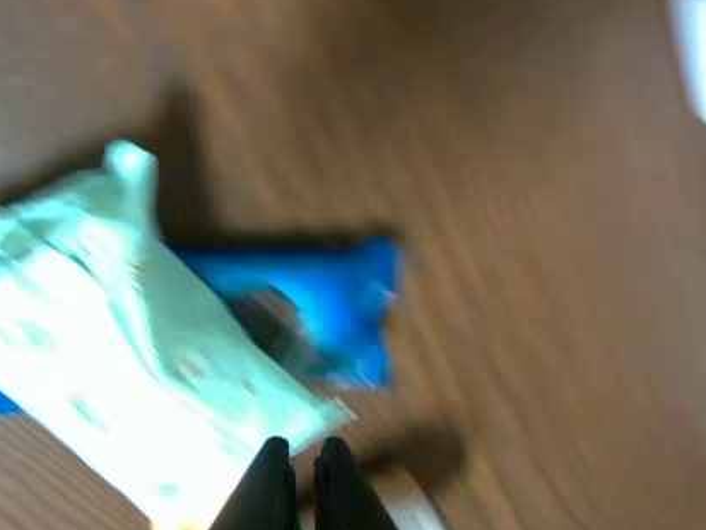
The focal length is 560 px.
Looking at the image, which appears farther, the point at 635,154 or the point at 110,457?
the point at 635,154

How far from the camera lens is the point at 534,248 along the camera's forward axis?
0.872ft

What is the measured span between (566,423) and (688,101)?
7.20 inches

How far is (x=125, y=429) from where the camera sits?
16.5 centimetres

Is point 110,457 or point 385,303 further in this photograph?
point 385,303

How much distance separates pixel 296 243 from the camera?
0.216 m

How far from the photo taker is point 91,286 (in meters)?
0.146

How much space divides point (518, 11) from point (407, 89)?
51 millimetres

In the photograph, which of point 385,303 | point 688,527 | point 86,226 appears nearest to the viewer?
point 86,226

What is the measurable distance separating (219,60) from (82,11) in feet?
0.139

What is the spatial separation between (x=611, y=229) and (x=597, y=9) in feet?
0.341

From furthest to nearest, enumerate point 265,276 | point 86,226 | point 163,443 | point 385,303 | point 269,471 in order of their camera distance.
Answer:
point 385,303
point 265,276
point 163,443
point 86,226
point 269,471

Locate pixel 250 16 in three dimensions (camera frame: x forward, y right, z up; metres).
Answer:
(0.175, -0.033, 0.079)

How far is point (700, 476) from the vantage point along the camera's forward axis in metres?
0.434

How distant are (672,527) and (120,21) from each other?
51.6 centimetres

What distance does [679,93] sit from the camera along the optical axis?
0.855 ft

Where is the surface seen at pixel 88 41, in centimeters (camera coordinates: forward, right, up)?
(15.9, -7.9, 6.7)

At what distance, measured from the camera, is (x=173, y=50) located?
0.170 meters

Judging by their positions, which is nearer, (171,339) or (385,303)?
(171,339)

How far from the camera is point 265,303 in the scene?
206mm

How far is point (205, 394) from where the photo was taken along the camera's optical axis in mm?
164

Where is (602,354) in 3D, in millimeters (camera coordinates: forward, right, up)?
(321, 137, -50)

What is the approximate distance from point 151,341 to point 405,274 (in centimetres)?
12.1
